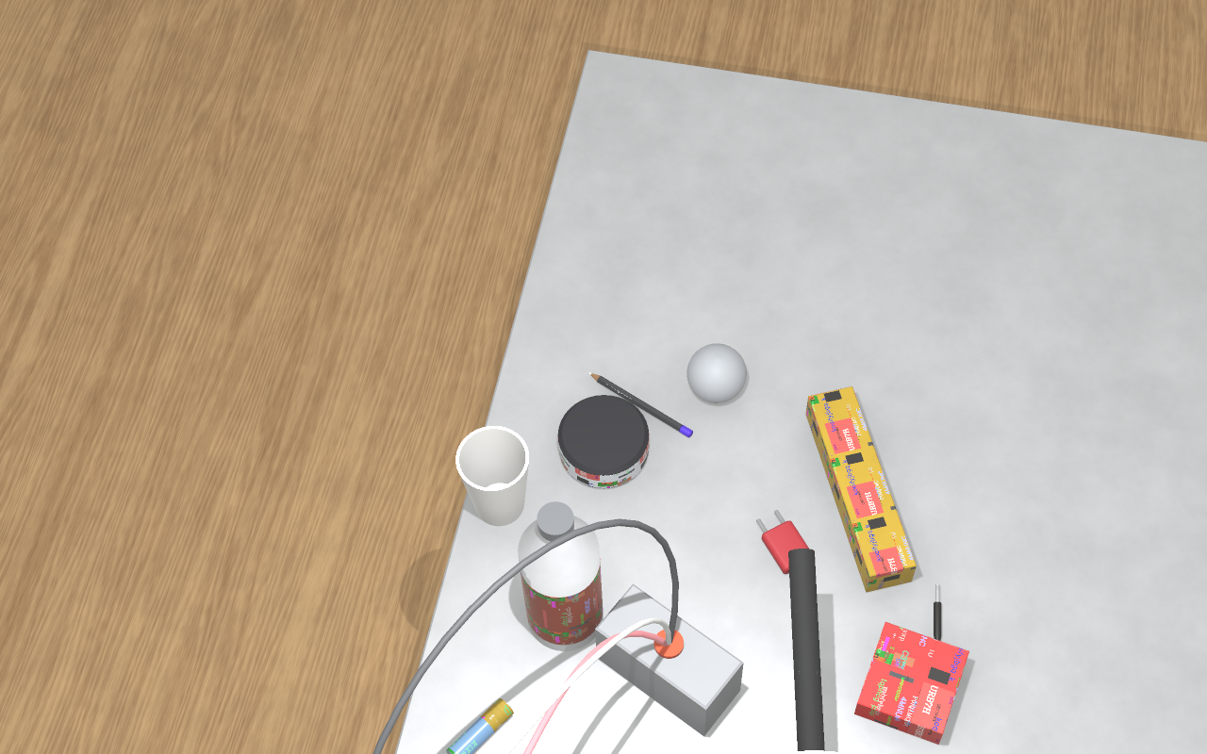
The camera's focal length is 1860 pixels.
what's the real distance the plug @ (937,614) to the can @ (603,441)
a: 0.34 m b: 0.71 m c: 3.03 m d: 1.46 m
a
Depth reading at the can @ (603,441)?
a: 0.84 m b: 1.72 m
b
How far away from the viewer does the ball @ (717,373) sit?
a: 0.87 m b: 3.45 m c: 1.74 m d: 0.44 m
c
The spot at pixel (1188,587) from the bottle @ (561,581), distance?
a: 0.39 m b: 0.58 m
b
